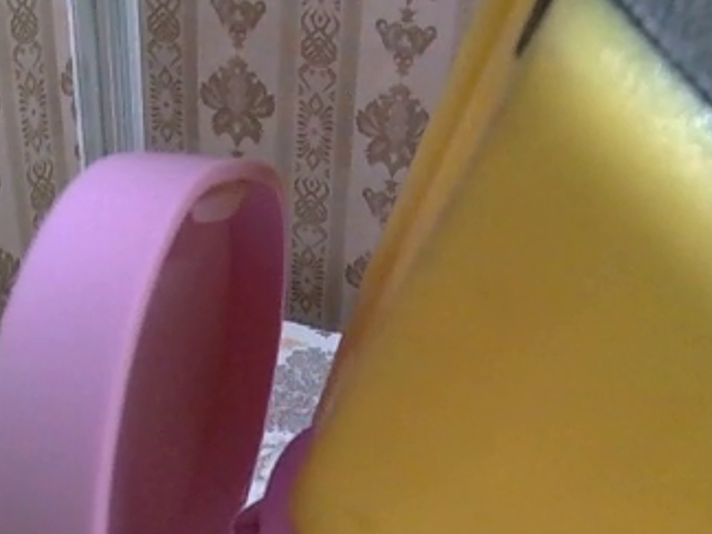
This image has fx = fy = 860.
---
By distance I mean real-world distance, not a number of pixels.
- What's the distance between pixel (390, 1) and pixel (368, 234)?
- 0.189 m
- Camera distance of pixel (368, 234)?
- 0.743 m
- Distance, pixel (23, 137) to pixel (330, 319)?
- 0.297 m
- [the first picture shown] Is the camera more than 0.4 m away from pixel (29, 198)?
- yes
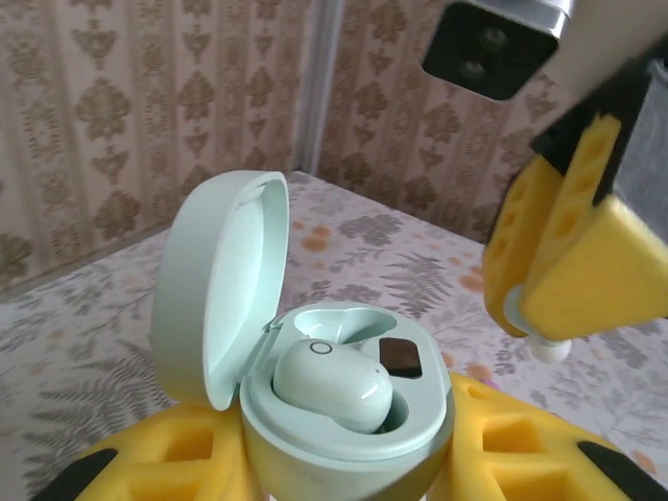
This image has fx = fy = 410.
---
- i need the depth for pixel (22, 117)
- 0.393 m
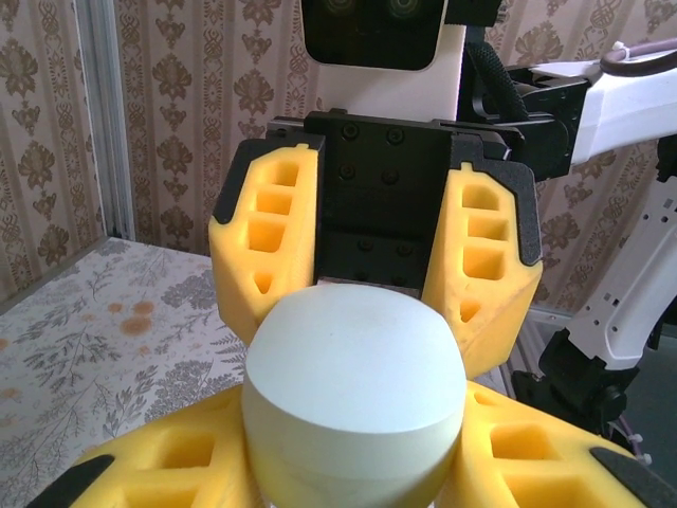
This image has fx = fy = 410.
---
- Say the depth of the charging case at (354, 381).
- 0.065 m
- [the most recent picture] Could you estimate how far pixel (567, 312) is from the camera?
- 0.778 m
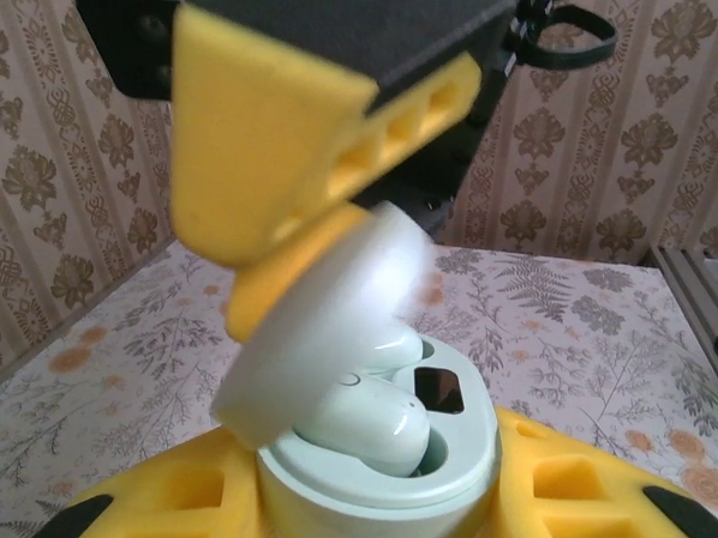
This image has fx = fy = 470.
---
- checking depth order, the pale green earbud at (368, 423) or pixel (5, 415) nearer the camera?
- the pale green earbud at (368, 423)
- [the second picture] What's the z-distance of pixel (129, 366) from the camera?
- 0.370 m
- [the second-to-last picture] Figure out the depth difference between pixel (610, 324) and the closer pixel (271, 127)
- 0.259 m
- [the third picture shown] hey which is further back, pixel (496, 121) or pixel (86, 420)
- pixel (86, 420)
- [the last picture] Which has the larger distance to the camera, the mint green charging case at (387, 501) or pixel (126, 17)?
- pixel (126, 17)
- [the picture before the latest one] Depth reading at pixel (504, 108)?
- 0.213 m
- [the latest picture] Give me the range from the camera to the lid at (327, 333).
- 0.063 m
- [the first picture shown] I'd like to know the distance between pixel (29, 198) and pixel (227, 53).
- 0.201 m
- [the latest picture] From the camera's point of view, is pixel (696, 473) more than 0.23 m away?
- yes
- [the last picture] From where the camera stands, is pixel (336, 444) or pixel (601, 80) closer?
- pixel (336, 444)
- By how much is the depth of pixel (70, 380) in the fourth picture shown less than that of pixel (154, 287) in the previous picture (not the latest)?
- 0.183 m
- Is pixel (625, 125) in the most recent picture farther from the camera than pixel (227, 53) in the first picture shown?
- no
